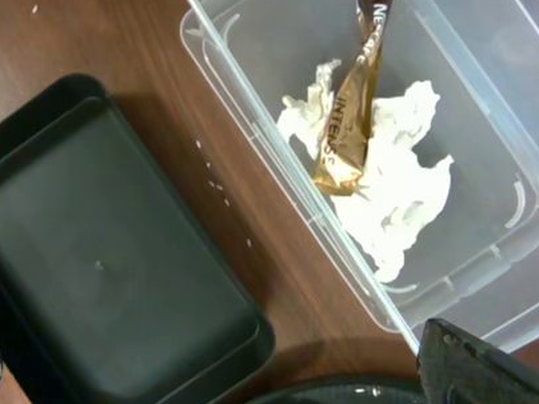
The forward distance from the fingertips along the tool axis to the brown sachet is 0.236 m.
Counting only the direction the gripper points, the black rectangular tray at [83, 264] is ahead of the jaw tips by 0.233 m.
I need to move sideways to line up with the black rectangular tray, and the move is 0.111 m to the left.
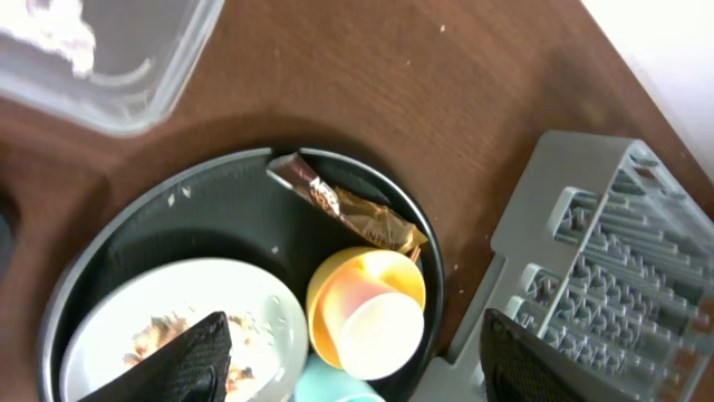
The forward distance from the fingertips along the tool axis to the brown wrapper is 0.227 m.
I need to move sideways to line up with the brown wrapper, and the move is 0.007 m to the right.
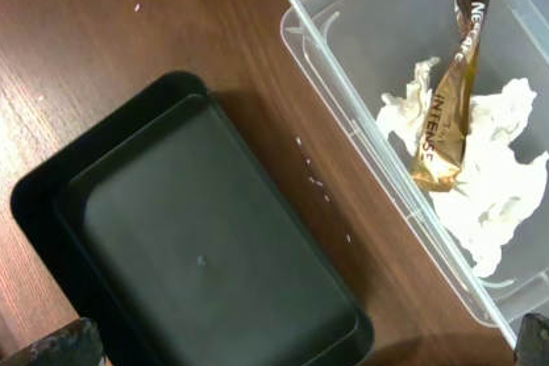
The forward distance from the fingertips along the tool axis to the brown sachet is 0.237 m.
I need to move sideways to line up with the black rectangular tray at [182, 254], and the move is 0.113 m to the left.
